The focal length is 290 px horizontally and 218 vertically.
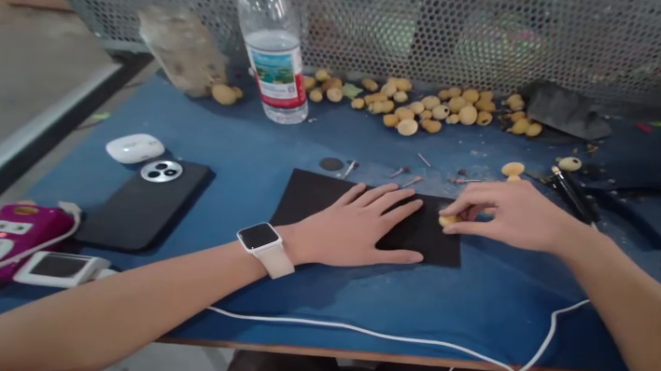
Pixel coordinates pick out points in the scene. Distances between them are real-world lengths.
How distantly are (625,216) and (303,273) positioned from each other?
0.447 metres

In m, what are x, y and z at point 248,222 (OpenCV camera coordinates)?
(-0.096, 0.059, 0.352)

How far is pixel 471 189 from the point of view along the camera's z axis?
1.009 ft

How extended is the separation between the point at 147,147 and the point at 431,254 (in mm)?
395

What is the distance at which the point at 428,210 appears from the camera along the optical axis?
35.3 cm

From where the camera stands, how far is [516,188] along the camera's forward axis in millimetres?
280

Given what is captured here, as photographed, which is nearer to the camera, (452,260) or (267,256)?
(267,256)

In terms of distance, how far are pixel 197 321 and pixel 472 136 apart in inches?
19.84

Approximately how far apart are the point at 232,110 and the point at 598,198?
22.47 inches

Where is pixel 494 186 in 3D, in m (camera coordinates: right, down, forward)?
(0.171, 0.000, 0.294)

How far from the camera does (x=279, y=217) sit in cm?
36.9

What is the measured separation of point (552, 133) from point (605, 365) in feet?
1.508

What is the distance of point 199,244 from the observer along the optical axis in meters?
0.329

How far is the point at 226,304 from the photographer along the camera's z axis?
0.269m

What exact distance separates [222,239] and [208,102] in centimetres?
32.5

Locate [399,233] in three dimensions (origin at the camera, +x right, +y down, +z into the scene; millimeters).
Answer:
(80, 73, 327)

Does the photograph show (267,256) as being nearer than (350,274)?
Yes

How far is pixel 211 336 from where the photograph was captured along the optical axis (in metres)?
0.247

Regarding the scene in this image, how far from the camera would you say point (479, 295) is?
26.6cm

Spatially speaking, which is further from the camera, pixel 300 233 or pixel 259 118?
pixel 259 118

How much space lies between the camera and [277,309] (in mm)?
263

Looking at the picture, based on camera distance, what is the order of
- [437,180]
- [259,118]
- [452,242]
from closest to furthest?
[452,242] < [437,180] < [259,118]

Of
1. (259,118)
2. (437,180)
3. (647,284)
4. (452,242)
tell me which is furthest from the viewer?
(259,118)
